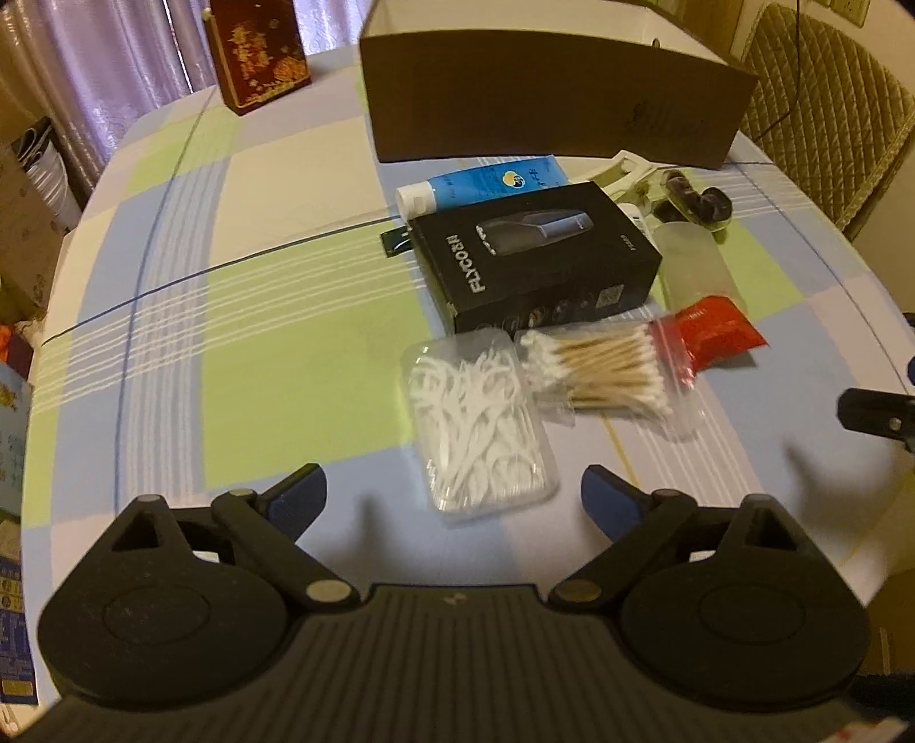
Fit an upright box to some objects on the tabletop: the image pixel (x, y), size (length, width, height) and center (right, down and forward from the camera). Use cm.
1. cotton swab pack: [483, 446], [8.4, 5.6, 2.7], [0.9, 2.6, 20.3] cm
2. cotton swab pack: [641, 368], [9.6, 5.8, 2.4], [8.3, 0.2, 21.6] cm

